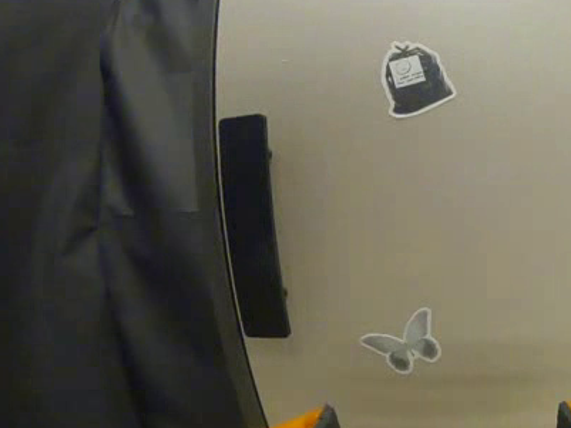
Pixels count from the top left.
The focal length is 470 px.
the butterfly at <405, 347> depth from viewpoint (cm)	26.7
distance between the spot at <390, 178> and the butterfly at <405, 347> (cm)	11.8
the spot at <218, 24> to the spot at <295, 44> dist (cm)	6.0
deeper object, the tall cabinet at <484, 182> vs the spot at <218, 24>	spot at <218, 24>
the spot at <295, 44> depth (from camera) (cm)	27.0
